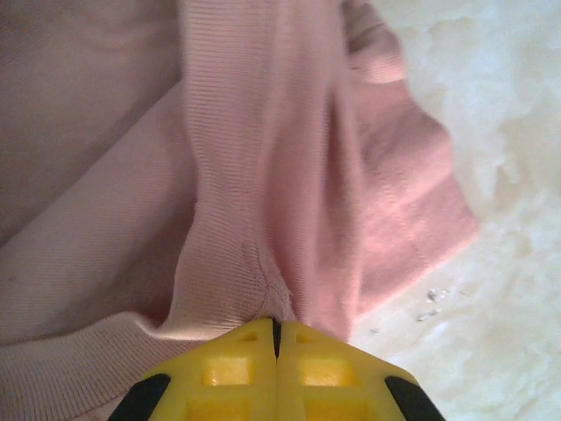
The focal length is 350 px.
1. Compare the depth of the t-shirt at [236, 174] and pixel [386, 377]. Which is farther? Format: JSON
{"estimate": "t-shirt at [236, 174]"}
